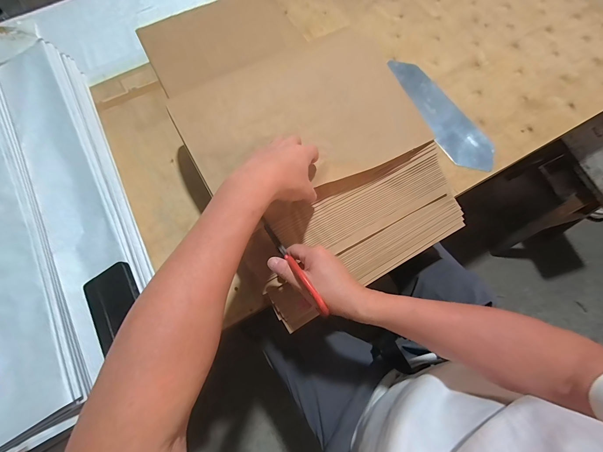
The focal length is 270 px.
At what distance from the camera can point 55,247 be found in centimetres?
43.1

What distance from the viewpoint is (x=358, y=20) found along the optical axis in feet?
2.360

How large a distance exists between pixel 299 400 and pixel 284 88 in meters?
0.560

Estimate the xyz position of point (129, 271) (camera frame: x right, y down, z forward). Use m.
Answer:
(-0.260, 0.068, 0.407)

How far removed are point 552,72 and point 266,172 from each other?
78.8cm

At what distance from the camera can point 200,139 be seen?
41.5cm

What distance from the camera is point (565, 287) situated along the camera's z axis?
112.1 cm

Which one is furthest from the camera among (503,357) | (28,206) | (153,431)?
(28,206)

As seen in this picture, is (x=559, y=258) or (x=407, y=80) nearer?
(x=407, y=80)

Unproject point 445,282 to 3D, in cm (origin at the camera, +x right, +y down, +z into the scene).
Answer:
(29.1, 11.4, 54.7)

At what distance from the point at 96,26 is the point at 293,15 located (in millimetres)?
528

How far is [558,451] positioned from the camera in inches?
8.27

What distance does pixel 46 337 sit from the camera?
0.350m

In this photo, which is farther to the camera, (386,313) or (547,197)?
(547,197)

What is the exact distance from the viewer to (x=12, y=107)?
1.657 ft

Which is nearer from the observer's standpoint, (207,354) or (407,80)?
(207,354)

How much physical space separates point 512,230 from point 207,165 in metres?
1.519

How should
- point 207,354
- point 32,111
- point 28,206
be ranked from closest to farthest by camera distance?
point 207,354 < point 28,206 < point 32,111

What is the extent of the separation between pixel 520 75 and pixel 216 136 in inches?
28.23

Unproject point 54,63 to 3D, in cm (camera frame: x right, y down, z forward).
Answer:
(-50.3, -33.1, 55.1)

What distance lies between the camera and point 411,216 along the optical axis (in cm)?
47.6

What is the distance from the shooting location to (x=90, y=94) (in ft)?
2.085

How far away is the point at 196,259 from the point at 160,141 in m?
0.473
